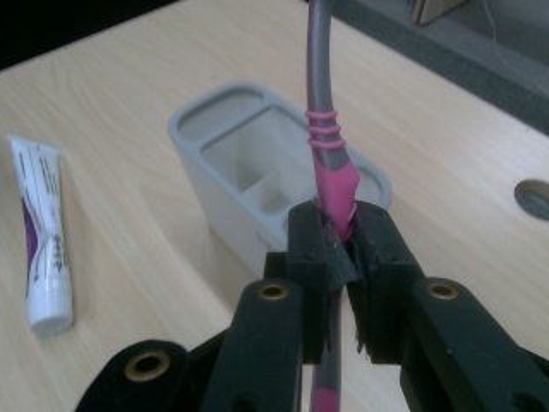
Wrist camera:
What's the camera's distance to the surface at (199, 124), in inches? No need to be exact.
Somewhere near 10 inches.
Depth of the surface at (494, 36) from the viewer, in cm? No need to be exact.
It's roughly 161 centimeters from the lens.
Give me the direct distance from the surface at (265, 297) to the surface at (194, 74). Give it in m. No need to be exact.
Estimated: 0.44 meters.
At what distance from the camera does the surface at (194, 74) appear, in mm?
458 millimeters.
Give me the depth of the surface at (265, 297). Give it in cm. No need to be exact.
That's 7 centimeters.
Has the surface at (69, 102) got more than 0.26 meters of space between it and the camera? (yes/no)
yes
